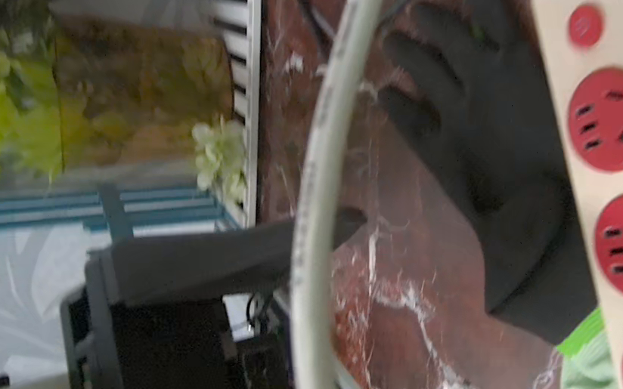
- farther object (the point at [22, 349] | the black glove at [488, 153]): point at [22, 349]
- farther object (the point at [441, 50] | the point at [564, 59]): point at [441, 50]
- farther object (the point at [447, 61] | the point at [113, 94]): point at [113, 94]
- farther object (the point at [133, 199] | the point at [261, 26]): point at [133, 199]
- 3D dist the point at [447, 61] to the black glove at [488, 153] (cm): 6.1
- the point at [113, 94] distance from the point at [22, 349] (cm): 37.4
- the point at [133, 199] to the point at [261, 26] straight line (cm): 27.6
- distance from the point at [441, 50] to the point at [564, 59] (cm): 10.0
